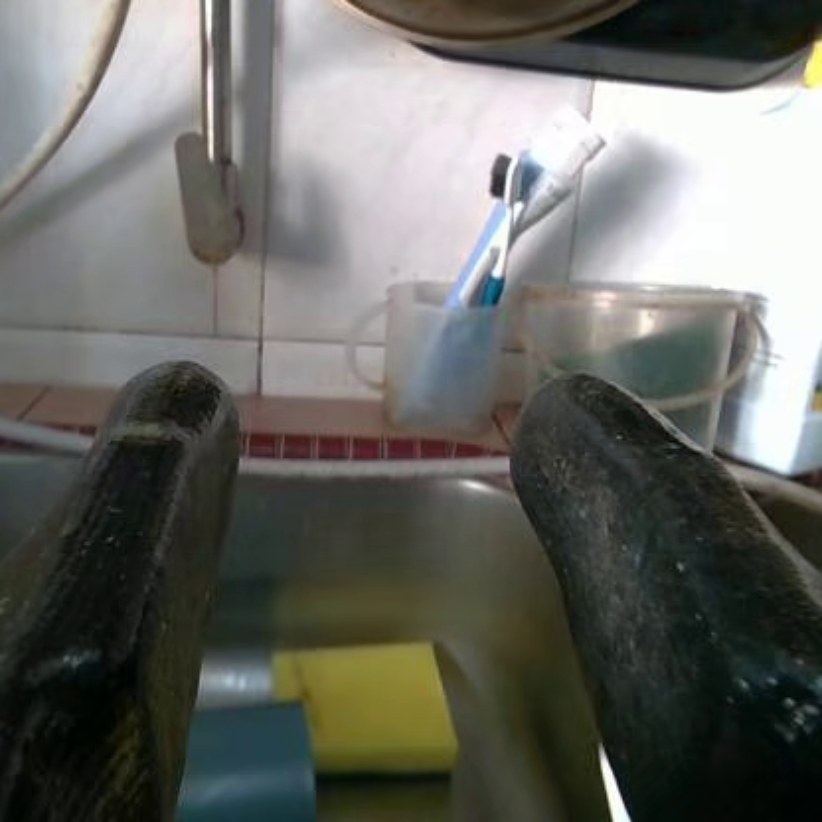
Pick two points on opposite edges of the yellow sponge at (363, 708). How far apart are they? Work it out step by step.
Actual size ≈ 6.4 cm
Endpoints: (360, 647), (368, 771)
Size in pixels = √((368 - 360)² + (771 - 647)²) = 124 px
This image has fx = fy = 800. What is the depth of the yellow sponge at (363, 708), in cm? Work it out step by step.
Depth = focal length · actual size / size in pixels = 800 · 6.4 / 124 = 41.3 cm
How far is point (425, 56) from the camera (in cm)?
45.6
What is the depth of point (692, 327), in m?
0.392
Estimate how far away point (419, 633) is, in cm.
45.1
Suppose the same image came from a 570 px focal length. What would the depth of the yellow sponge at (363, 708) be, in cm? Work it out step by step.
Depth = focal length · actual size / size in pixels = 570 · 6.4 / 124 = 29.4 cm
